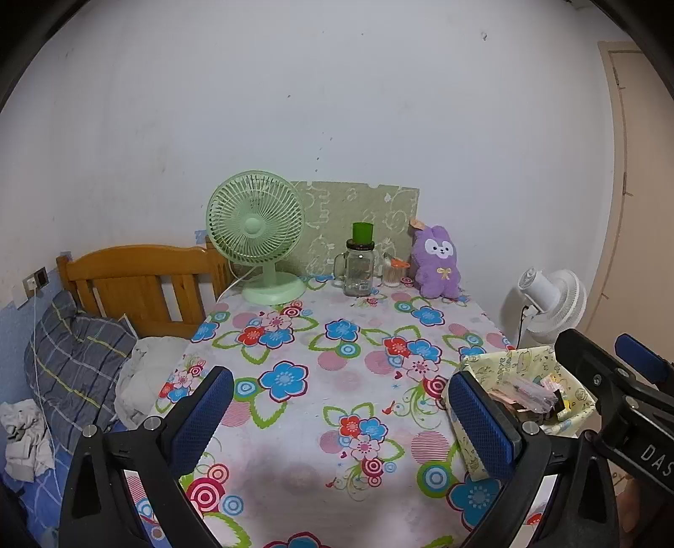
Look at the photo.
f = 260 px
the point at [539, 225] depth value (mm): 751
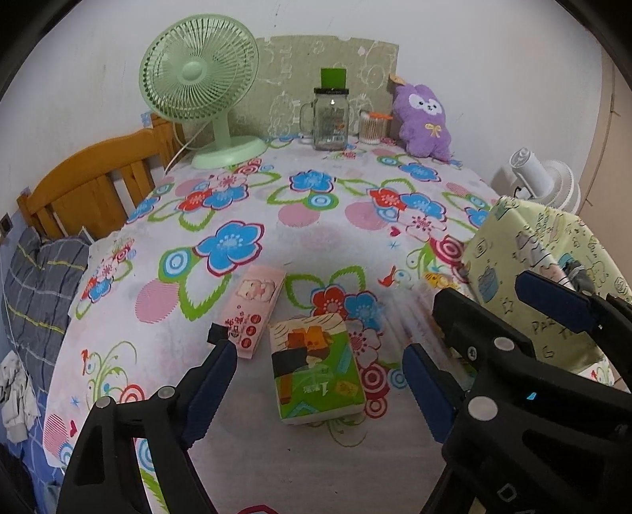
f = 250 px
the point at [389, 321] depth value (mm): 195
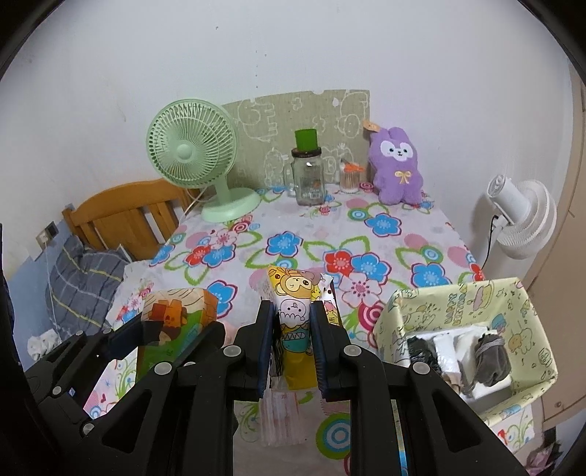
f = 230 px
the point at [210, 344] depth value (mm): 115
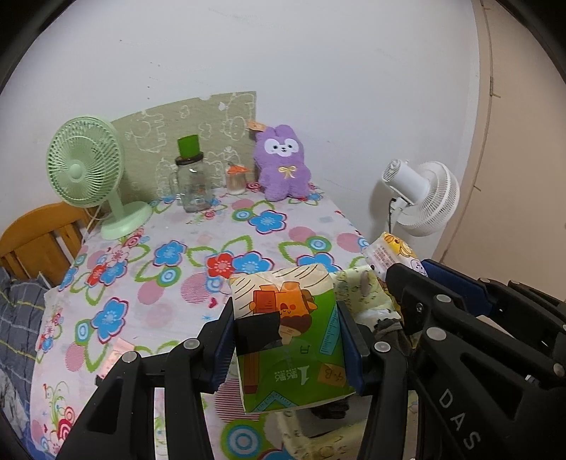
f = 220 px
the point at [133, 227] depth value (mm): 454
